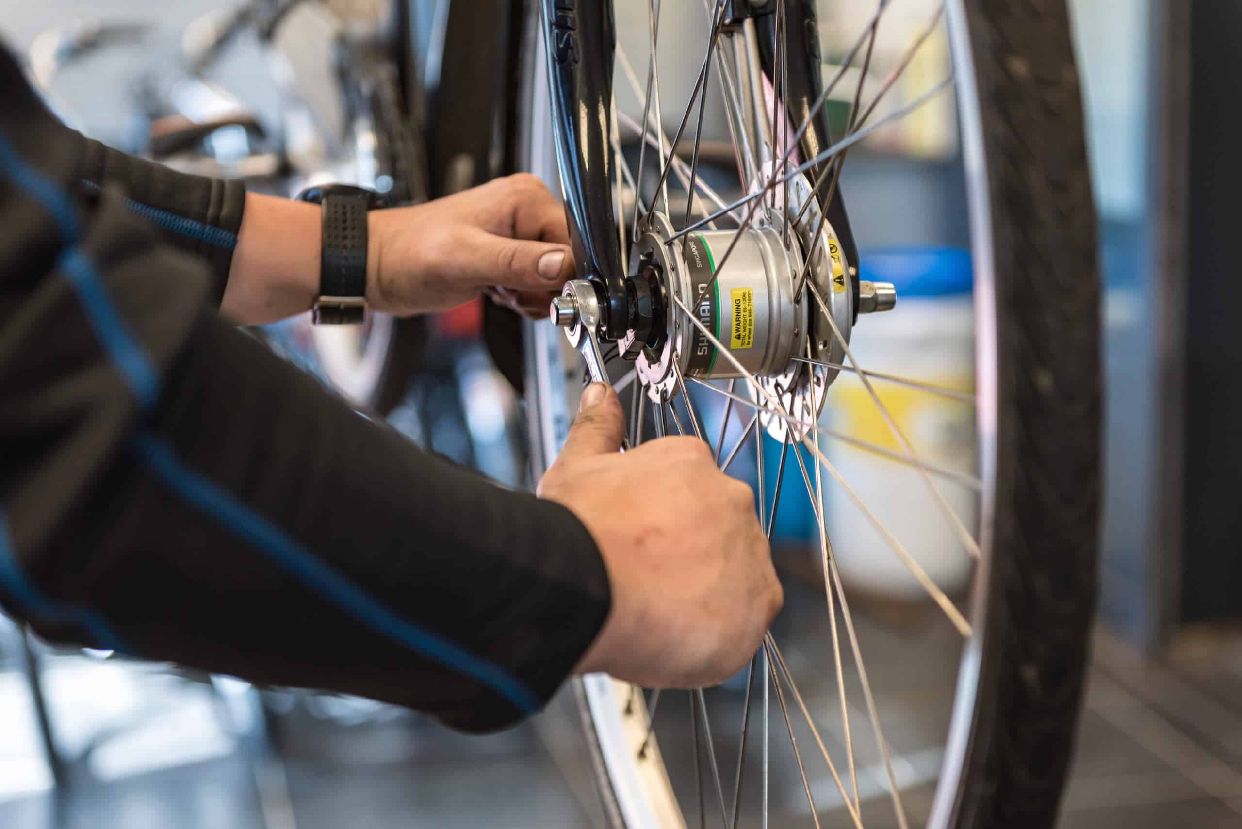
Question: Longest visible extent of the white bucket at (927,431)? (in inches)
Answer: ~12.6 in

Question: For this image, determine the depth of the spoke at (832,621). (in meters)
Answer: ~0.569 m

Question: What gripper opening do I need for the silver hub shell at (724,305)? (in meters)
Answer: ~0.076 m

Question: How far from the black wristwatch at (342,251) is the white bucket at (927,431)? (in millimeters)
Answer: ~823 mm

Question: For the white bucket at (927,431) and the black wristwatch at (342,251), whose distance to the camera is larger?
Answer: the white bucket

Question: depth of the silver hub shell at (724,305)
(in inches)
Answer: ~21.8 in

